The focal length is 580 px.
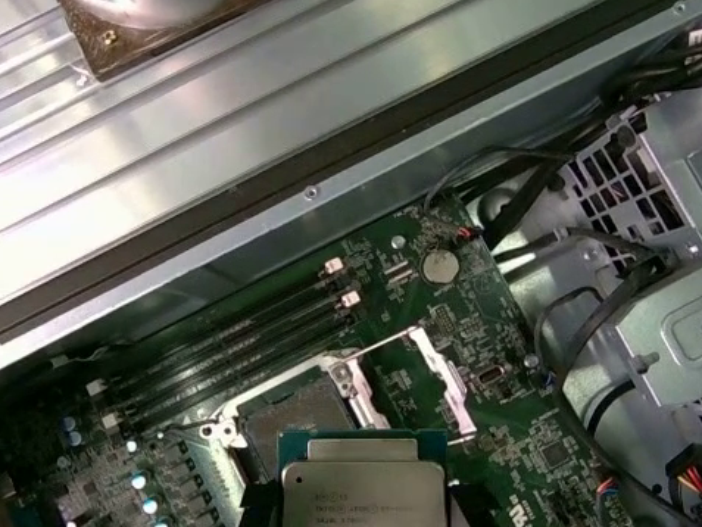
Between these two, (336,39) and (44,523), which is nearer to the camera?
(44,523)

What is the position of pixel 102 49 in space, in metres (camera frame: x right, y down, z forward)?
(-0.160, -0.138, 0.371)

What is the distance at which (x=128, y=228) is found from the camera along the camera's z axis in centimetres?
36.3

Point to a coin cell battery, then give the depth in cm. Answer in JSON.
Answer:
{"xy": [442, 265], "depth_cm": 33.2}

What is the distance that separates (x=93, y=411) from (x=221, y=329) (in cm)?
8.8

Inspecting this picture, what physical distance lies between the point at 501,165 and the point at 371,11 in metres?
0.133

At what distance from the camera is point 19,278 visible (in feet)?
1.180

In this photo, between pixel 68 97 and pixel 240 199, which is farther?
pixel 68 97

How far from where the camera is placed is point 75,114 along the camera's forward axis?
37.4 cm

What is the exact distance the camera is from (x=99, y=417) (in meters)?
0.325

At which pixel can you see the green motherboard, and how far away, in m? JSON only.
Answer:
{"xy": [515, 424], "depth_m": 0.328}

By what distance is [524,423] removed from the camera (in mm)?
328

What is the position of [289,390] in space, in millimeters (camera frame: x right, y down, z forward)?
(-35, 72, 326)

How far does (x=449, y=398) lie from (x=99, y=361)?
0.200 m

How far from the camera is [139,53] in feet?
1.218

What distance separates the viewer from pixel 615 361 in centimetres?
34.7

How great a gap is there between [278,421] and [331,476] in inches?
7.31

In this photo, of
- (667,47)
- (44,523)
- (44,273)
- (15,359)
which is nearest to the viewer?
(15,359)

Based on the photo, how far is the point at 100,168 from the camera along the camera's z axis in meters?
0.369
